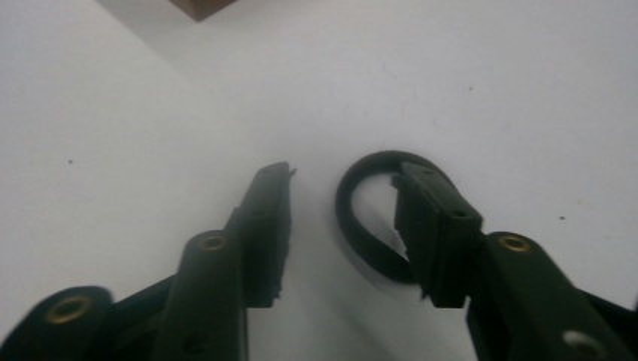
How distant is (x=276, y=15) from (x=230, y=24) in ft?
0.073

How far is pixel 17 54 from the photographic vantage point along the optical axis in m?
0.140

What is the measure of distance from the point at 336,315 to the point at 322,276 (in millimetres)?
13

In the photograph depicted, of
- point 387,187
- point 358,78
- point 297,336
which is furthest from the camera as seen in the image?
point 358,78

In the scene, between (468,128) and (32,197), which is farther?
(468,128)

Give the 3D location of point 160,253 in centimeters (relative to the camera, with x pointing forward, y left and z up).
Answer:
(10.6, 5.2, -2.4)

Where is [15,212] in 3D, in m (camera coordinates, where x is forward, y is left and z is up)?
(0.110, 0.102, -0.011)

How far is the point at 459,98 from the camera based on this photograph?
0.469 ft

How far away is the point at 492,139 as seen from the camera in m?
0.134

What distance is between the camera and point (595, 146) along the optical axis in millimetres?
136

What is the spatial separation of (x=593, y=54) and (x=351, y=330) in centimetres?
17.6

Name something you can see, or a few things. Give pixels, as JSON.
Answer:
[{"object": "black rubber band", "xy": [361, 226]}]

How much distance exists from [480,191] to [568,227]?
3.3cm

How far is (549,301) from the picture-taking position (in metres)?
0.053

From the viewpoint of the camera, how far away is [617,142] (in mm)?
137

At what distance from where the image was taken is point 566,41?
16.4 centimetres

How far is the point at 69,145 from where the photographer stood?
0.400ft

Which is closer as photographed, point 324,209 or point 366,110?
point 324,209
